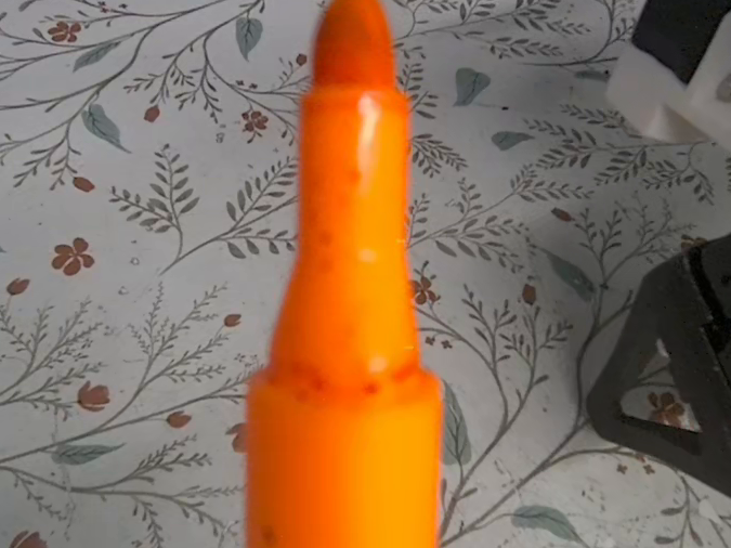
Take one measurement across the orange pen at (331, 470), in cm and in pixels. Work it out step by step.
Physical span ≈ 1.4 cm
Edges: (247, 469), (440, 473)
Apparent span = √((440 − 247)² + (473 − 469)²) = 193 px
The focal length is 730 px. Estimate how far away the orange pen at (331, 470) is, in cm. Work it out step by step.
Distance from the camera = focal length × physical span / apparent span = 730 × 1.4 / 193 = 5.3 cm
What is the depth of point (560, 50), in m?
0.41
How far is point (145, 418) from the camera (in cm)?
26.0
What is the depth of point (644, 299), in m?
0.22
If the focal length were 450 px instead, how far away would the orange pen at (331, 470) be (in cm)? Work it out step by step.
Distance from the camera = focal length × physical span / apparent span = 450 × 1.4 / 193 = 3.3 cm
